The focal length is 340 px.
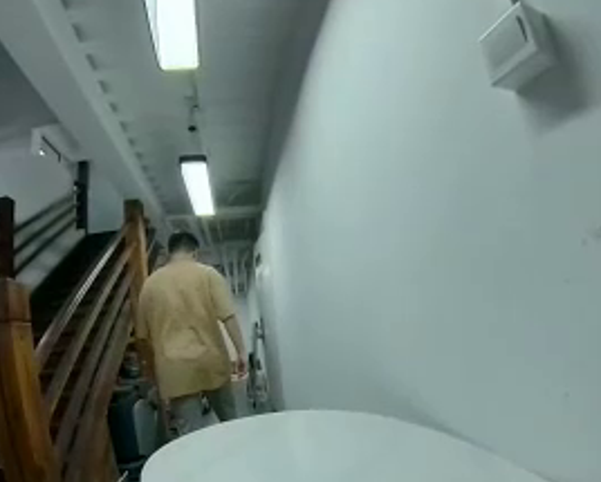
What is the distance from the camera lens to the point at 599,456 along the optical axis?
24.8 centimetres

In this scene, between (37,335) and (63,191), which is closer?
(37,335)

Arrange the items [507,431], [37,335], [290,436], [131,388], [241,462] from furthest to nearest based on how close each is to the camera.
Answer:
[37,335]
[131,388]
[290,436]
[241,462]
[507,431]

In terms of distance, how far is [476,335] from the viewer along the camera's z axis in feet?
1.675

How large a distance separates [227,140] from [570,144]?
2.927m

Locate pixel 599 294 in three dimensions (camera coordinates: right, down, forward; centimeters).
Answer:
(33.0, 3.4, 30.0)

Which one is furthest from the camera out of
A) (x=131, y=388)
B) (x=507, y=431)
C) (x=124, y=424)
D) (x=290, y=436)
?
(x=131, y=388)

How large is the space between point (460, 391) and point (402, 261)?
1.123 feet

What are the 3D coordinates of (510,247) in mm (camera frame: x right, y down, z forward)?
(300, -6, 452)

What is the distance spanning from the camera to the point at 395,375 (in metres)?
0.808

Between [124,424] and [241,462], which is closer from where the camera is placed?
[241,462]

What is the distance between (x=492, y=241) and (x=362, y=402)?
80.0cm

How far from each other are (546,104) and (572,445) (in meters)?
0.434

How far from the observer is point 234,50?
2.047m

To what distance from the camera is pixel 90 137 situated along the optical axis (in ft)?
7.404

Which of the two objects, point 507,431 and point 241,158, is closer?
point 507,431

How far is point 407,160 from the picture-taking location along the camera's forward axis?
0.767 metres

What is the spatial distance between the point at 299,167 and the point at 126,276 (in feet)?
6.341

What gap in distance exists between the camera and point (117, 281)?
8.863 feet

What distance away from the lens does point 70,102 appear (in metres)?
1.850

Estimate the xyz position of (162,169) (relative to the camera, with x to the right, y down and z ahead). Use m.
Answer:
(-1.315, -0.736, 3.336)

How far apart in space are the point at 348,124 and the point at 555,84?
0.802m

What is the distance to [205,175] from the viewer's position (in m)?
2.890
